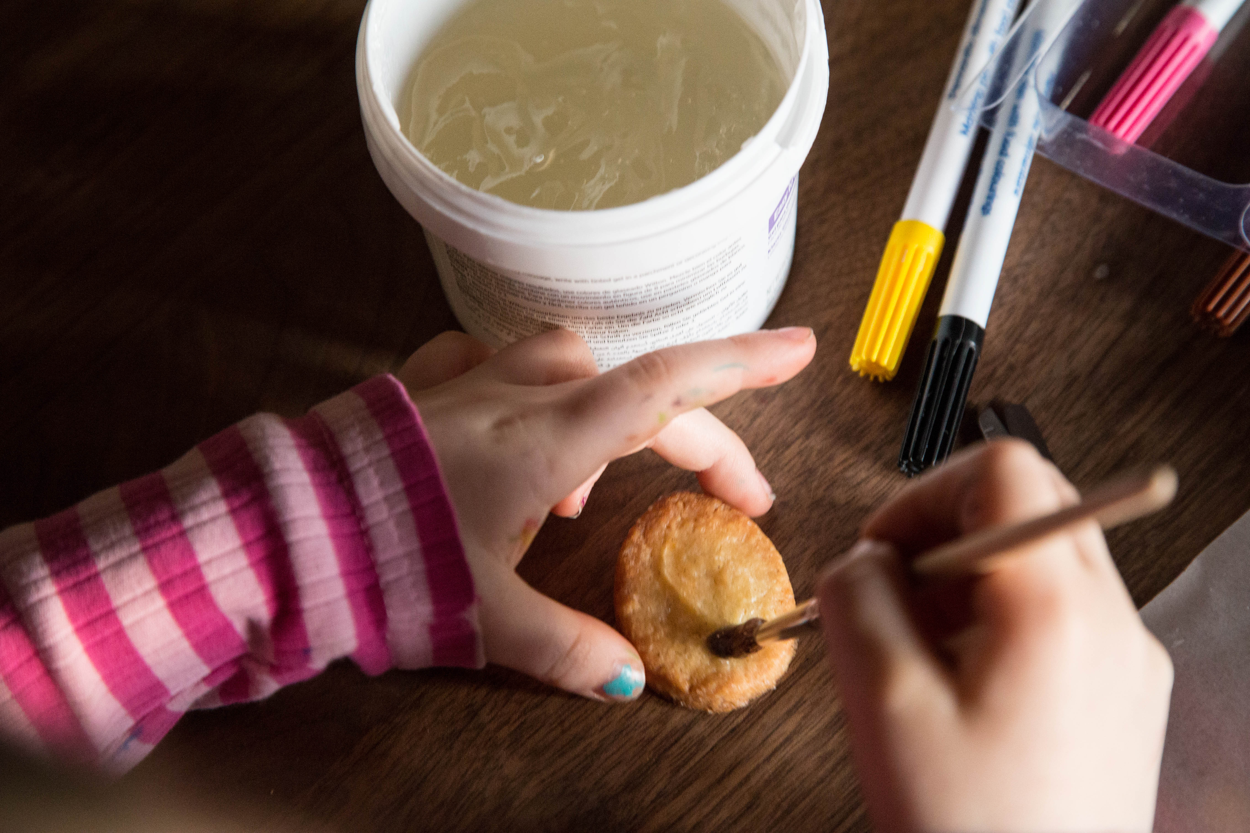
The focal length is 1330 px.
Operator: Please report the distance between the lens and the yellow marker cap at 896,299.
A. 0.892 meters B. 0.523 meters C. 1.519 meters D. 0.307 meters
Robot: D
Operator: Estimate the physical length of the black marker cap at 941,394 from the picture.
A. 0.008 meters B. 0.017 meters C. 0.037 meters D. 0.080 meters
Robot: C
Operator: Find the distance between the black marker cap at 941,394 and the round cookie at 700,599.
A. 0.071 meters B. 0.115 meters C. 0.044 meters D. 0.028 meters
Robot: A
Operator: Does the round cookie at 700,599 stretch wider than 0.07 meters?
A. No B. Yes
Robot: A
